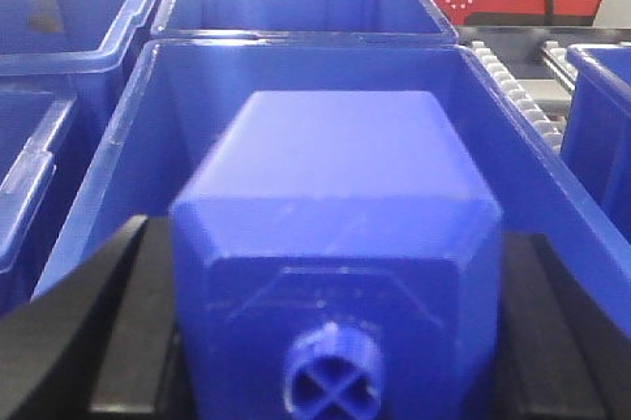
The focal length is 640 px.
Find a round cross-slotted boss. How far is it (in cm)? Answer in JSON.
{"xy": [333, 388], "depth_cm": 7.9}
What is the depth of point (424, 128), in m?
0.109
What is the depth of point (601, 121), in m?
0.652
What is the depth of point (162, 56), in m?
0.669
